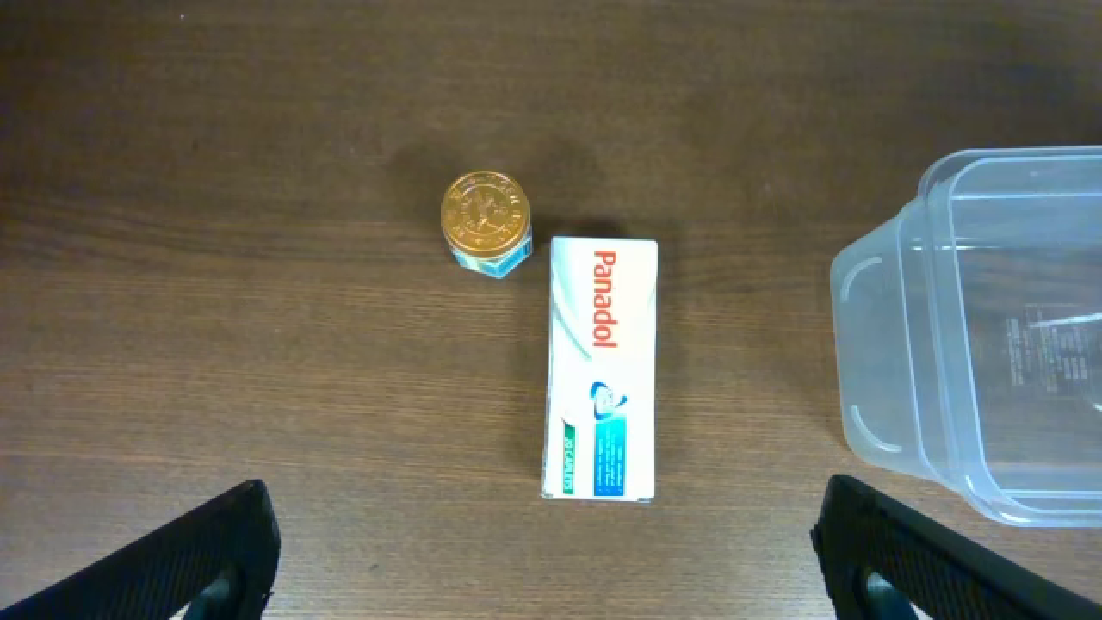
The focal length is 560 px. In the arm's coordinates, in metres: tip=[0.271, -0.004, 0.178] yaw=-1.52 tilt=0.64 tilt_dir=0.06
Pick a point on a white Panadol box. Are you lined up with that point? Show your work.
White Panadol box: at (598, 446)
Where the gripper would land if lowered vertically: (551, 453)
Gap right in the picture ≈ 0.020 m
Gap up in the picture ≈ 0.003 m
Picture right, in the arm's axes = (cos(yaw), sin(yaw)) = (cos(-1.52), sin(-1.52)) = (0.051, -0.999)
Picture up, in the arm's axes = (-sin(yaw), cos(yaw)) = (0.999, 0.051)
Move = gap right × picture right + gap up × picture up = 0.020 × (0.051, -0.999) + 0.003 × (0.999, 0.051) = (0.004, -0.020) m
New position = tip + move = (0.271, -0.004) + (0.004, -0.020) = (0.275, -0.024) m
Distance to move = √(0.004² + (-0.020)²) = 0.02040 m
Lined up (within 0.02 m)? 0.02040 ≥ 0.02, so no
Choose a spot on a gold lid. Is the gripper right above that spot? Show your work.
Gold lid: at (484, 209)
Where the gripper would land if lowered vertically: (551, 453)
Gap right in the picture ≈ -0.031 m
Gap up in the picture ≈ 0.106 m
Picture right, in the arm's axes = (cos(yaw), sin(yaw)) = (cos(-1.52), sin(-1.52)) = (0.051, -0.999)
Picture up, in the arm's axes = (-sin(yaw), cos(yaw)) = (0.999, 0.051)
Move = gap right × picture right + gap up × picture up = -0.031 × (0.051, -0.999) + 0.106 × (0.999, 0.051) = (0.104, 0.036) m
New position = tip + move = (0.271, -0.004) + (0.104, 0.036) = (0.375, 0.032) m
Distance to move = √(0.104² + 0.036²) = 0.110 m
Lined up (within 0.02 m)? 0.110 ≥ 0.02, so no
